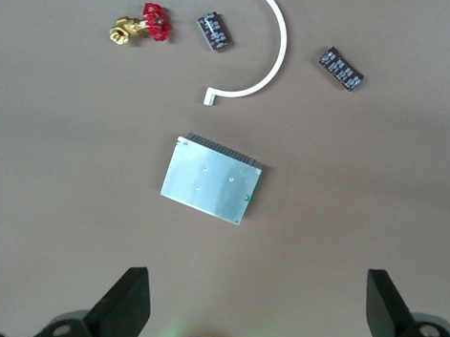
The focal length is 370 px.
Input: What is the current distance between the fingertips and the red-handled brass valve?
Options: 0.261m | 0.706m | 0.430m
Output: 0.430m
